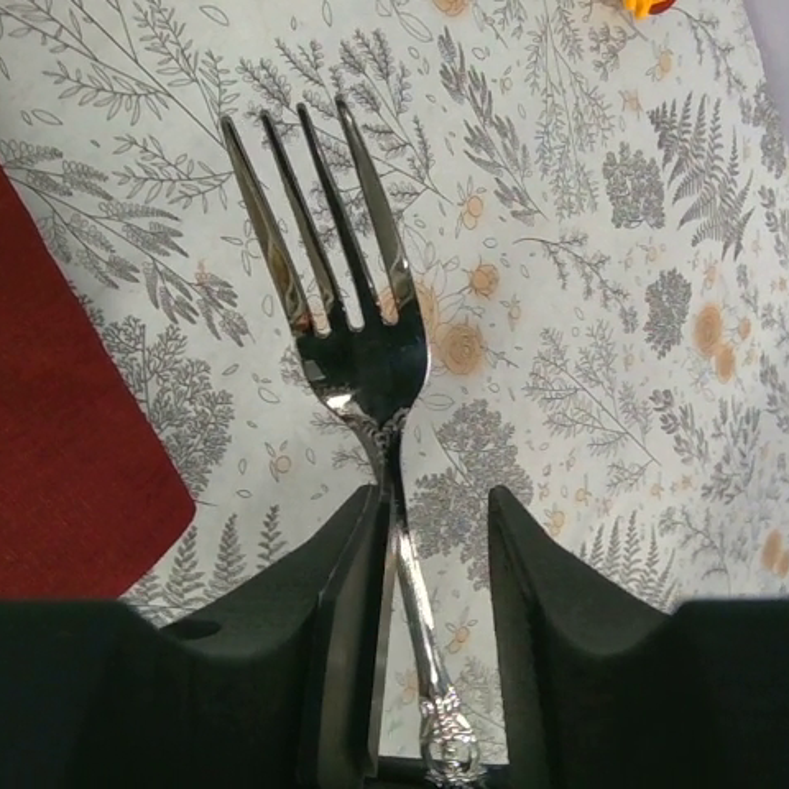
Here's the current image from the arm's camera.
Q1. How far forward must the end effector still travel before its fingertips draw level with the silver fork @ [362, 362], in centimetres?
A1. 1.7 centimetres

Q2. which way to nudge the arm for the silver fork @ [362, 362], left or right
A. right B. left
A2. B.

